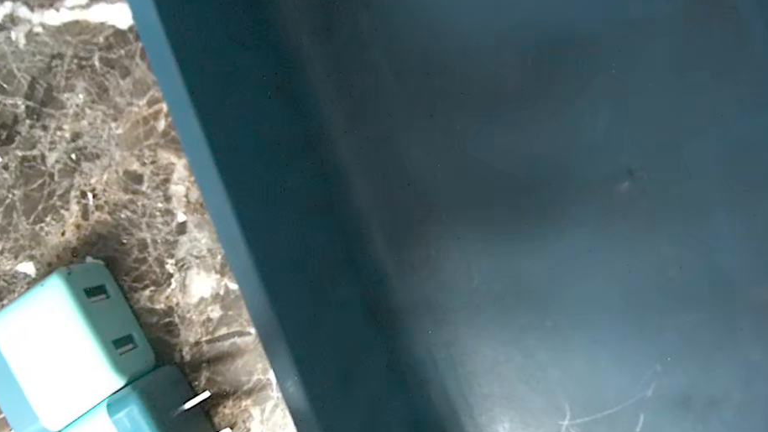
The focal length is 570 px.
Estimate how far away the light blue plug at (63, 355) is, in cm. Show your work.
Physical size: about 3.9 cm
Edge pixels: (22, 293), (96, 403)
Apparent size = sqrt((96 - 22)^2 + (403 - 293)^2) = 133 px
Depth = focal length * physical size / apparent size = 570 * 3.9 / 133 = 16.7 cm
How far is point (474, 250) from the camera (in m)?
0.161
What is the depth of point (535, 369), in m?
0.162
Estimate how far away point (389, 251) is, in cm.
16.5
